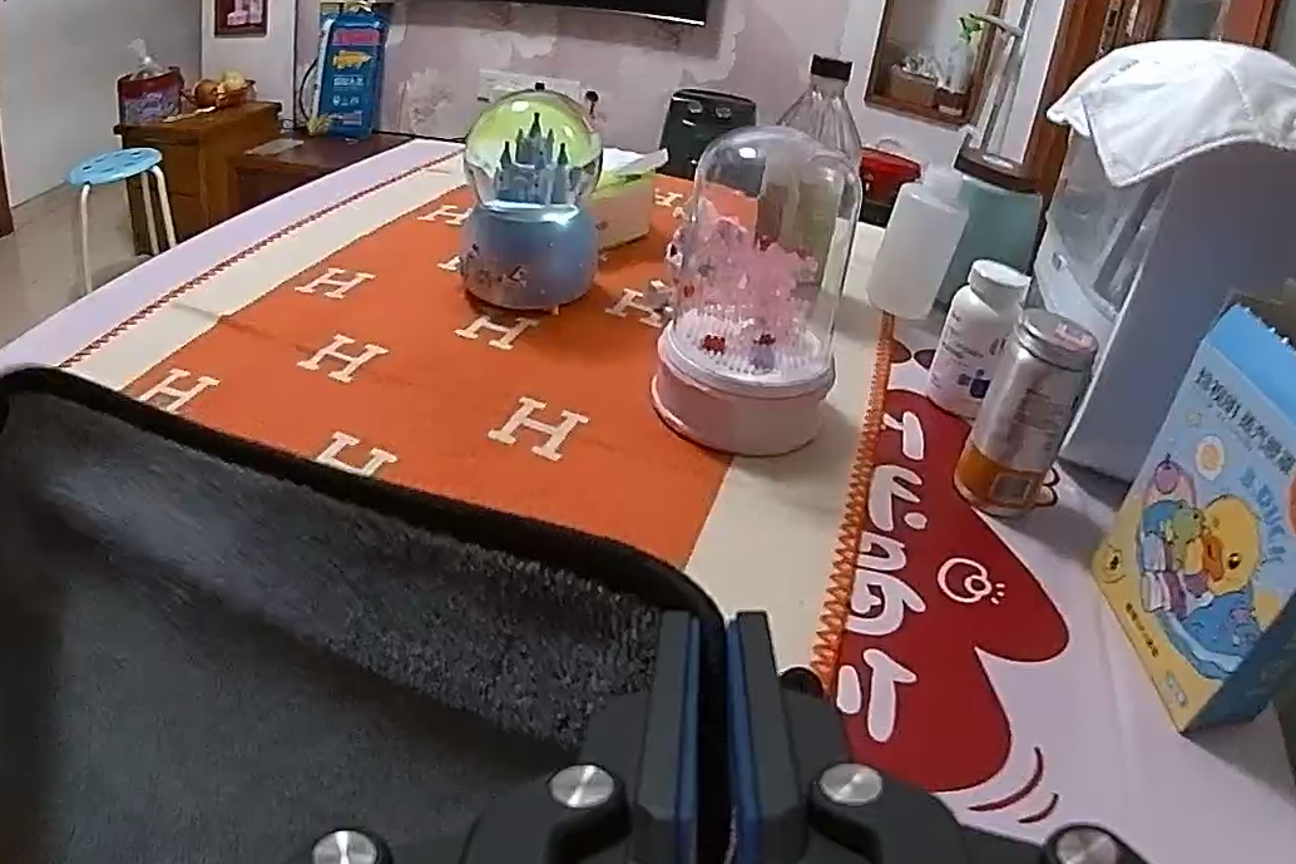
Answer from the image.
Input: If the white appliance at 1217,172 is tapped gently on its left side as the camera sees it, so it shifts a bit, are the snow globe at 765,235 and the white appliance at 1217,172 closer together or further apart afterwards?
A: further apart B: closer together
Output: A
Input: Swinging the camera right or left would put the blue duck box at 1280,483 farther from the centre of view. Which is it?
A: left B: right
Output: A
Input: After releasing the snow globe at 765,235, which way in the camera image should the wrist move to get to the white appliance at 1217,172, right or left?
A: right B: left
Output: A
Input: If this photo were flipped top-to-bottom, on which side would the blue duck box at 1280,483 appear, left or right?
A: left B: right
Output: B
